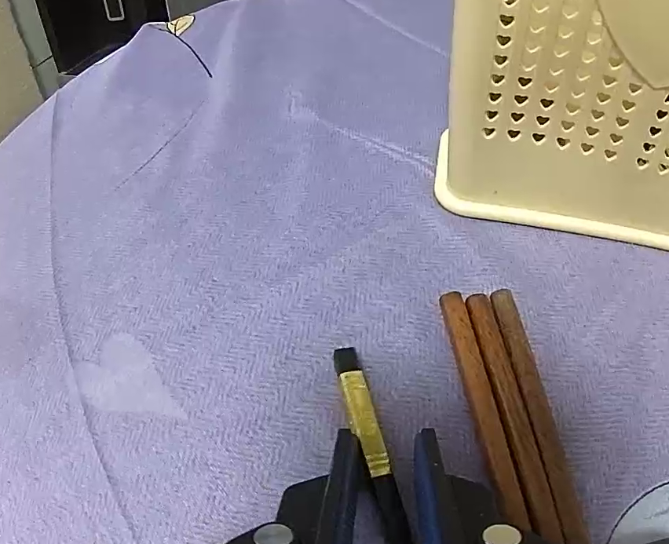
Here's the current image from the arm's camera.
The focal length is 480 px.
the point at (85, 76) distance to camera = 31.0 centimeters.
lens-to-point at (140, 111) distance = 25.9 centimeters.
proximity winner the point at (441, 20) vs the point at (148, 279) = The point at (148, 279).
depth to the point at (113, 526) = 11.3 centimeters.
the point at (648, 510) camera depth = 10.1 centimeters.
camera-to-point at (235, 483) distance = 12.0 centimeters.
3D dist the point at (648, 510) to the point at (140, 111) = 30.3 centimeters.
